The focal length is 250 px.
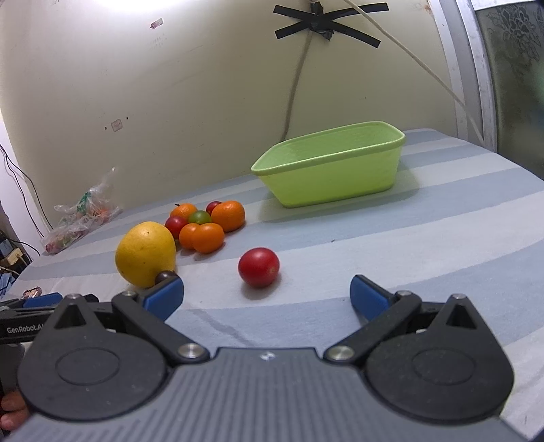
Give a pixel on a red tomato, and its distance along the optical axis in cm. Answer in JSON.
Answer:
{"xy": [258, 266], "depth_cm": 17.6}

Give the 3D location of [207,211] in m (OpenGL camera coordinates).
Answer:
(-0.079, 0.009, -0.326)

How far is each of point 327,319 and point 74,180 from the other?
2.602 ft

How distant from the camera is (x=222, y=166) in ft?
1.768

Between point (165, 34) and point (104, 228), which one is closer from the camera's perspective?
point (165, 34)

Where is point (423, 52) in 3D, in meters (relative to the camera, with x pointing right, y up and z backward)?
(0.319, 0.339, -0.356)

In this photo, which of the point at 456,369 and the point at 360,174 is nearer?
the point at 456,369

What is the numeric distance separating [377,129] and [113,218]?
64.9cm

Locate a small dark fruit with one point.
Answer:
(165, 275)

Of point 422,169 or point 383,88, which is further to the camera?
point 383,88

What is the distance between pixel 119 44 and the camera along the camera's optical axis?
1.335 ft

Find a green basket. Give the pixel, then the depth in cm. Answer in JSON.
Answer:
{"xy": [335, 173], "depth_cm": 24.0}

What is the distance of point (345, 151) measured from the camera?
8.76 inches

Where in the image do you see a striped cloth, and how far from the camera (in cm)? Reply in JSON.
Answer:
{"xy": [390, 245], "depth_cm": 17.4}

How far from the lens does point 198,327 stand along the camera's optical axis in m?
0.166

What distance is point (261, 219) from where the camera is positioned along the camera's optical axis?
0.287 m

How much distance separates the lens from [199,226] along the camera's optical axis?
0.264 m

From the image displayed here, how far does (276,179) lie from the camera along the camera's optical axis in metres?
0.259

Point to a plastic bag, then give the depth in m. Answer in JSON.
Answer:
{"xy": [79, 217], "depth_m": 0.556}

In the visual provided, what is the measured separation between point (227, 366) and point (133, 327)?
3.6 centimetres

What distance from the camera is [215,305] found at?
183 mm

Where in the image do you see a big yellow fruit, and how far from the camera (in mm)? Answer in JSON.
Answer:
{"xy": [146, 253], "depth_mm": 206}

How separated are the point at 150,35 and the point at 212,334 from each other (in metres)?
0.579
